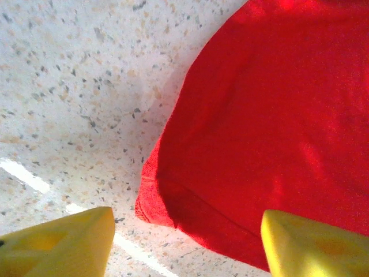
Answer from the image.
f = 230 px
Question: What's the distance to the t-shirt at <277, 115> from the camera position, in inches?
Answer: 5.9 in

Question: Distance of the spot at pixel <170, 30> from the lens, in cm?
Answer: 12.2 cm

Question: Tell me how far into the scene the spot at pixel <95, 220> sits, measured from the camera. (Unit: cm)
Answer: 7.7 cm

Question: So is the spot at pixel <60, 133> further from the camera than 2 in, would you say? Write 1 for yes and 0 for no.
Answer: 1

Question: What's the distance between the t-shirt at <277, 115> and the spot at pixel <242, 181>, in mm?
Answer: 50 mm

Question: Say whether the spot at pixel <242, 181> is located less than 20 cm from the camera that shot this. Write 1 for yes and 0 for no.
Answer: 1

